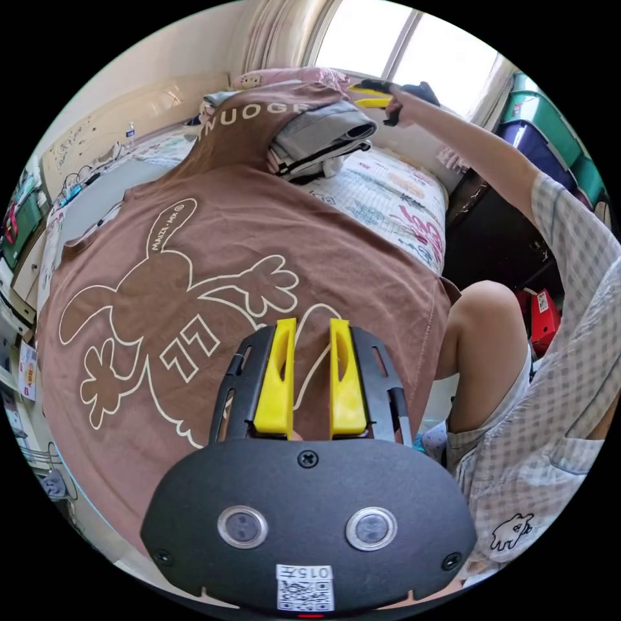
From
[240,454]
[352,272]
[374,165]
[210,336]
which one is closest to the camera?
[240,454]

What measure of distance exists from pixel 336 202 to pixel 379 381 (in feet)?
1.29

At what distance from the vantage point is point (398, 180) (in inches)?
21.39

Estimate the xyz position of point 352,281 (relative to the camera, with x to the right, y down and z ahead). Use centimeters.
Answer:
(5.0, -4.5, 22.4)

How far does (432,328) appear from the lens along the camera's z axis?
0.21m

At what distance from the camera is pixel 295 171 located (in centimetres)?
32.3

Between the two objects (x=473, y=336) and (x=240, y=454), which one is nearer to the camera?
(x=240, y=454)

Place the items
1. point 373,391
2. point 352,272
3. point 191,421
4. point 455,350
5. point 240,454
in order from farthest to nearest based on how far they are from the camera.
point 455,350, point 352,272, point 191,421, point 373,391, point 240,454

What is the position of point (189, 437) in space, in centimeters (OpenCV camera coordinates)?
(-10.9, 10.6, 11.6)

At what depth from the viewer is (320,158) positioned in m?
0.33

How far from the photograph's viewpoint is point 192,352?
0.15m

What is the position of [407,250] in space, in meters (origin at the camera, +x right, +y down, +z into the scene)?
(0.186, -0.131, 0.318)

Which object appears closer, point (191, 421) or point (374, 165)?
point (191, 421)

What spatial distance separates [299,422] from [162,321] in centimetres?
17.6

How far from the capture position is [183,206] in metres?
0.24

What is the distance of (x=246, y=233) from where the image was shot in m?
0.23

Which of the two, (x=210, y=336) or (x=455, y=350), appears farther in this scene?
(x=455, y=350)

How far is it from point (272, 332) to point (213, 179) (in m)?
0.37

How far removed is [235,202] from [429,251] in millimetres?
403

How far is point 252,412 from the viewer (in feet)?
0.21

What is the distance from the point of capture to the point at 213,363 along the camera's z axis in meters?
0.15

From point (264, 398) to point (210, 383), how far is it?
0.10 metres

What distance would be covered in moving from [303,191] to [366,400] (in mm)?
346
